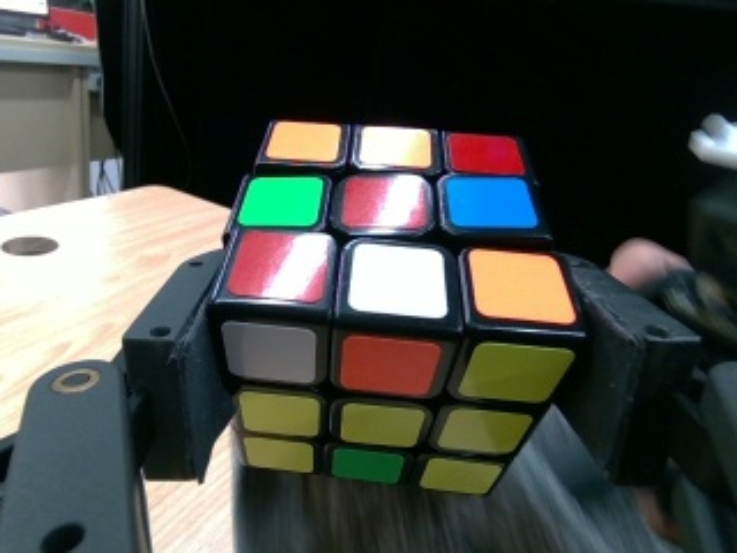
Input: How far is pixel (369, 337) from me, looking through this camera?
Output: From the viewpoint of this photo, pixel (369, 337) is 8 centimeters away.
Input: Which is further into the scene, pixel (477, 171) or the cube located at (394, 312)?
Output: In terms of distance to the camera, between pixel (477, 171) and the cube located at (394, 312) the larger belongs to pixel (477, 171).
Input: Let me know the depth of pixel (708, 206).
Output: The distance between the lens and pixel (708, 206) is 16 centimeters.
